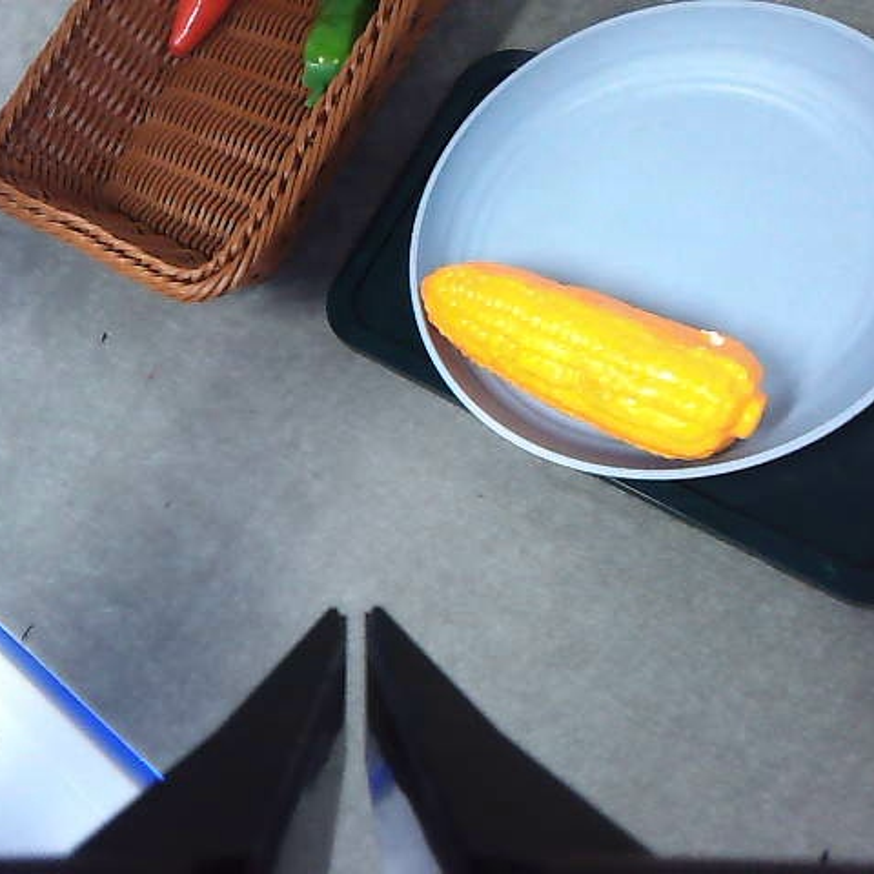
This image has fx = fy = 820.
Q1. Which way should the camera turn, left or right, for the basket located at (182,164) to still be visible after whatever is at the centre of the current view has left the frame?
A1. left

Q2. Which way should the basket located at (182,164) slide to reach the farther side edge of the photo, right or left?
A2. right

